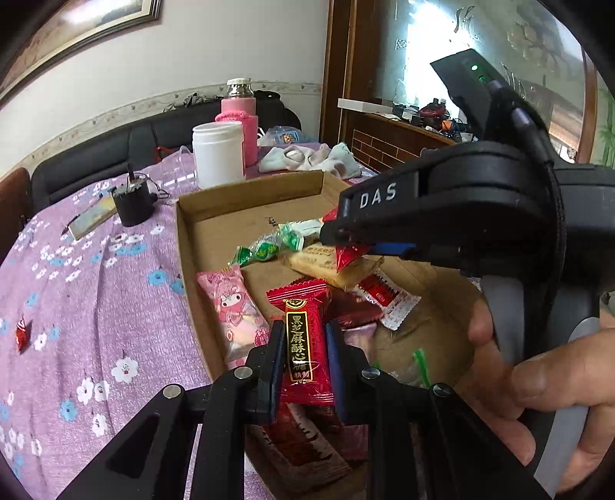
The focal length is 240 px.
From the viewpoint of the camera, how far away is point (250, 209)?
29.2 centimetres

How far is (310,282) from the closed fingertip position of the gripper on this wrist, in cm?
2.6

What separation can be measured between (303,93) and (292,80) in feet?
0.47

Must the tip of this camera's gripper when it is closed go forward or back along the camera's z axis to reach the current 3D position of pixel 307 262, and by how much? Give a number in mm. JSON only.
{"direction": "forward", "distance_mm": 66}

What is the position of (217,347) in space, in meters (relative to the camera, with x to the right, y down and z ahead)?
(-0.060, 0.057, 0.149)

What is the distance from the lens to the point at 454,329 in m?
0.18

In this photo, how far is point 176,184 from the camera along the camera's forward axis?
366 millimetres

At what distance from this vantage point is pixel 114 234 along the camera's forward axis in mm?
257

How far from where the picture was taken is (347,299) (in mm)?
162

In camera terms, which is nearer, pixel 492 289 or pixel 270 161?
pixel 492 289

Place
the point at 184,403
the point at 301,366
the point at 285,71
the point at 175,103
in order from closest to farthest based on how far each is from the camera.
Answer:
the point at 184,403 → the point at 301,366 → the point at 175,103 → the point at 285,71

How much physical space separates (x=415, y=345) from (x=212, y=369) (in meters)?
0.15

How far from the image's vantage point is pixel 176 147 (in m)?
1.06

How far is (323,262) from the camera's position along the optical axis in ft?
0.62

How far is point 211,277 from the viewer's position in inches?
7.08

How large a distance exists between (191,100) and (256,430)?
1606 mm

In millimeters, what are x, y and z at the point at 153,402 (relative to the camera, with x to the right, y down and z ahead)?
(-50, 46, 57)

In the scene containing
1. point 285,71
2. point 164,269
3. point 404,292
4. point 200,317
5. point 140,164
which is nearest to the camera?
point 200,317

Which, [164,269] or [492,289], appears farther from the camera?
[164,269]

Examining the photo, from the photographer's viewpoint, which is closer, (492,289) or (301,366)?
(492,289)

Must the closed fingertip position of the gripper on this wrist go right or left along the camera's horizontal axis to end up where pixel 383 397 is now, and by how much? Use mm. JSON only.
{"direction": "right", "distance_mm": 26}

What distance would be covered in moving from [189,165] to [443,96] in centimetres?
114.3

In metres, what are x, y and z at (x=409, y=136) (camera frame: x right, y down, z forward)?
(0.441, -0.534, 0.806)

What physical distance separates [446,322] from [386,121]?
1.02 meters

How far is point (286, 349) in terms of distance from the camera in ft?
0.35

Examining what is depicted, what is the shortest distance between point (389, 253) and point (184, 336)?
0.543 ft

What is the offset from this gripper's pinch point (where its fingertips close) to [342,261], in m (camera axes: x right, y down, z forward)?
(0.026, -0.037, 0.027)
